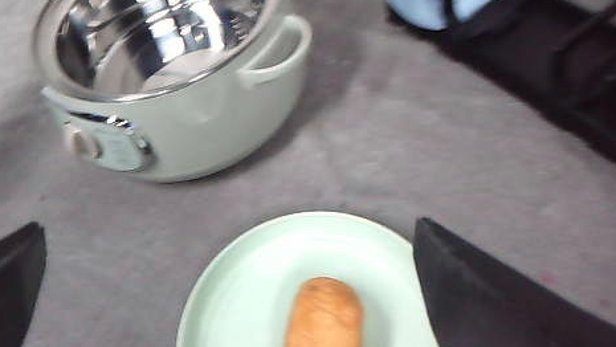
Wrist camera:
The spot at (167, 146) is 77 mm above the tabletop.
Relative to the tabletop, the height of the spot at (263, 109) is 69 mm.
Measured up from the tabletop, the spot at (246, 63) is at 121 mm.
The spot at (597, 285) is 0 mm above the tabletop.
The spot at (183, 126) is 95 mm above the tabletop.
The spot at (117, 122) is 112 mm above the tabletop.
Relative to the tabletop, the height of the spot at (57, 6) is 130 mm.
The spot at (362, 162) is 0 mm above the tabletop.
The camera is 454 mm above the tabletop.
